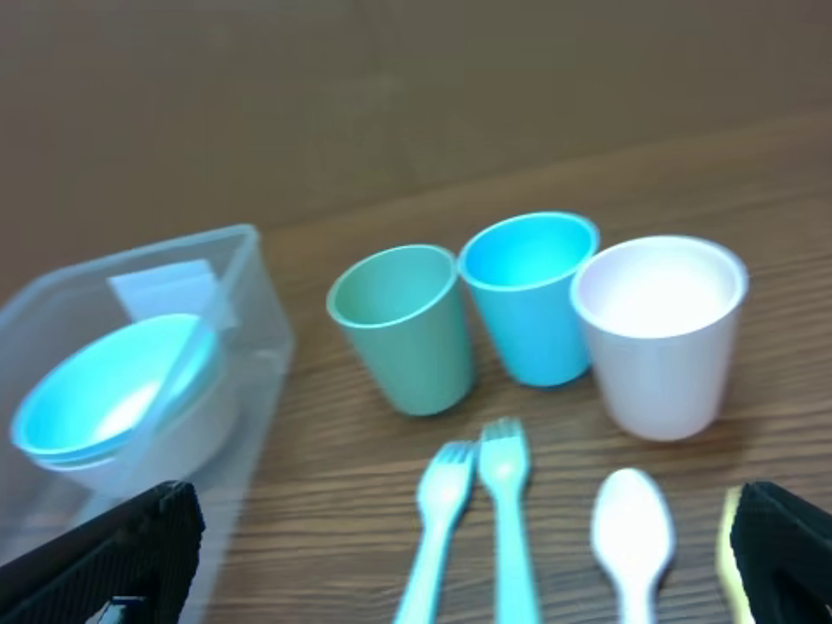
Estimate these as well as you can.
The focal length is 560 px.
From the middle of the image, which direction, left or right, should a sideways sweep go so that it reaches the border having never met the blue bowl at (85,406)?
Right.

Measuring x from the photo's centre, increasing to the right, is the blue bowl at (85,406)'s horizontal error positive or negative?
Negative.

